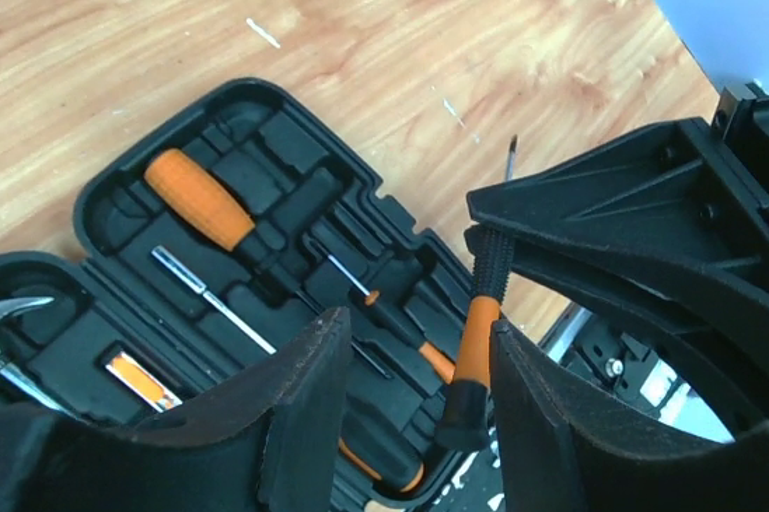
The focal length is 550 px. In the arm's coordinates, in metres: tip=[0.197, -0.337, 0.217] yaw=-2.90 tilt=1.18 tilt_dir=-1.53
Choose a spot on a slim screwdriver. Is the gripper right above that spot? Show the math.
Slim screwdriver: at (462, 423)
Where the gripper would land: (277, 364)
Gap right in the picture ≈ 0.012 m
Gap up in the picture ≈ -0.026 m
Picture right, in the arm's axes = (cos(yaw), sin(yaw)) = (cos(-2.90), sin(-2.90)) = (-0.971, -0.239)
Picture up, in the arm's axes = (-sin(yaw), cos(yaw)) = (0.239, -0.971)
Move = gap right * picture right + gap up * picture up = 0.012 * (-0.971, -0.239) + (-0.026) * (0.239, -0.971) = (-0.018, 0.022) m
Target = tip + move = (0.197, -0.337) + (-0.018, 0.022) = (0.179, -0.315) m
Length of the move = sqrt((-0.018)^2 + 0.022^2) = 0.028 m
Lined up (within 0.02 m)? 0.028 >= 0.02, so no
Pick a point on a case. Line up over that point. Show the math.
Case: at (307, 189)
Where the gripper would land: (277, 364)
Gap right in the picture ≈ 0.007 m
Gap up in the picture ≈ 0.109 m
Picture right, in the arm's axes = (cos(yaw), sin(yaw)) = (cos(-2.90), sin(-2.90)) = (-0.971, -0.239)
Picture up, in the arm's axes = (-sin(yaw), cos(yaw)) = (0.239, -0.971)
Move = gap right * picture right + gap up * picture up = 0.007 * (-0.971, -0.239) + 0.109 * (0.239, -0.971) = (0.019, -0.108) m
Target = tip + move = (0.197, -0.337) + (0.019, -0.108) = (0.216, -0.445) m
Length of the move = sqrt(0.019^2 + (-0.108)^2) = 0.110 m
Lined up to begin with (within 0.02 m)? 0.110 >= 0.02, so no
